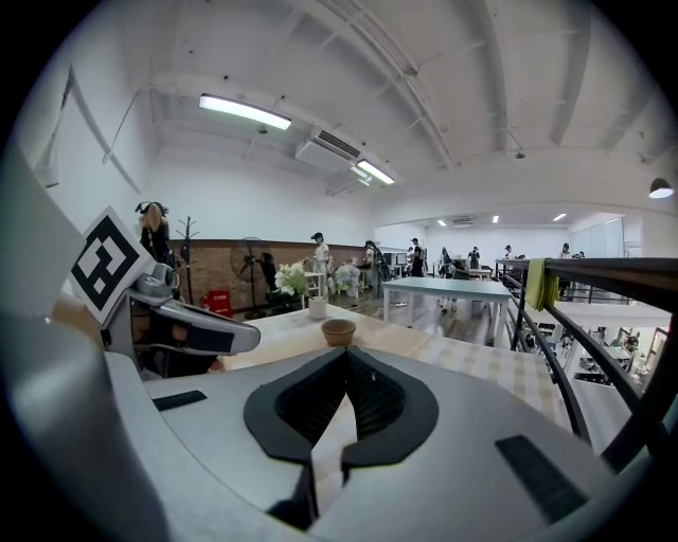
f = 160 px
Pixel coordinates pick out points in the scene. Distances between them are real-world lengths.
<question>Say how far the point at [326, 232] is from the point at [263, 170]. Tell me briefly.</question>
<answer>approx 2.01m</answer>
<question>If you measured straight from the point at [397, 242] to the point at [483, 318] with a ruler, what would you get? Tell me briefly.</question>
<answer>roughly 3.53m</answer>
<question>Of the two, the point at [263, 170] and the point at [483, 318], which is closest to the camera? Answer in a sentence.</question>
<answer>That would be the point at [483, 318].</answer>
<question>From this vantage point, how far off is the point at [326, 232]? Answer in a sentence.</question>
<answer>I'd estimate 3.93m.</answer>
